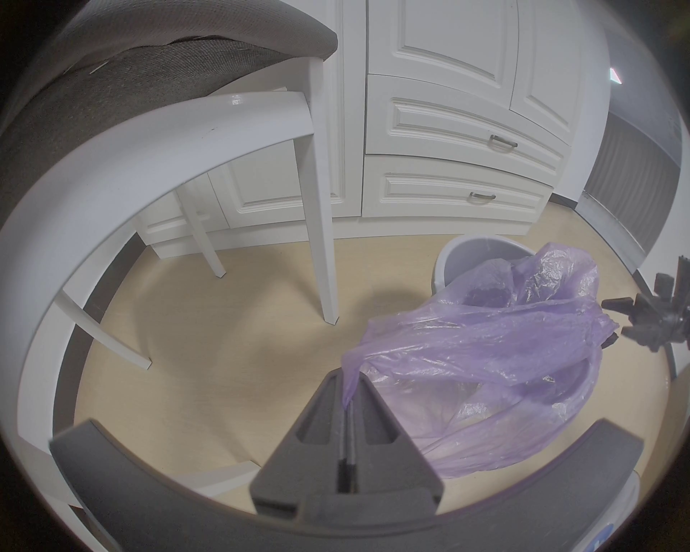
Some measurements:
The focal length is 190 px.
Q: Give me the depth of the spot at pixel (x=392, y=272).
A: The spot at pixel (x=392, y=272) sits about 50.4 cm away.
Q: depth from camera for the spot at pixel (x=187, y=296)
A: It's about 44.6 cm away.
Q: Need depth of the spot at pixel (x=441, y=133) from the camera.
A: 35.2 cm from the camera.
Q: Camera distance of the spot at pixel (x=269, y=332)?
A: 38.7 cm.
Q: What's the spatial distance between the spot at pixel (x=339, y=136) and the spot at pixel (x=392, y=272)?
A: My estimate is 36.9 cm.
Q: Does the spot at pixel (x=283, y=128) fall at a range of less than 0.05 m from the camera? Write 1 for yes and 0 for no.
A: 0
